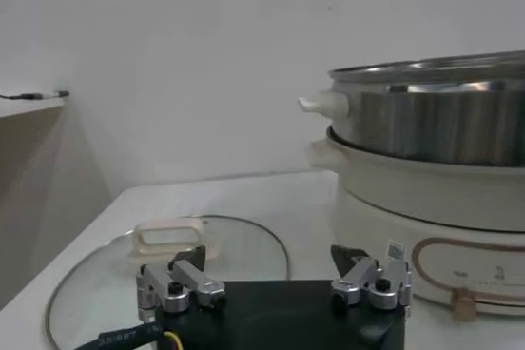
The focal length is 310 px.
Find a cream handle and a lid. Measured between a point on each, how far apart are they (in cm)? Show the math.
Cream handle: at (153, 226), depth: about 36.2 cm
Lid: at (92, 305), depth: about 34.5 cm
Gap across the image: about 10.6 cm
Depth gap = 36.2 - 34.5 = 1.7 cm
Straight-line distance = sqrt(gap across the image^2 + depth gap^2) = sqrt(10.6^2 + 1.7^2) = 10.7 cm
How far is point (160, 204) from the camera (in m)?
0.594
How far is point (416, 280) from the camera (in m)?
0.294
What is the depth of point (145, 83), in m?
0.638
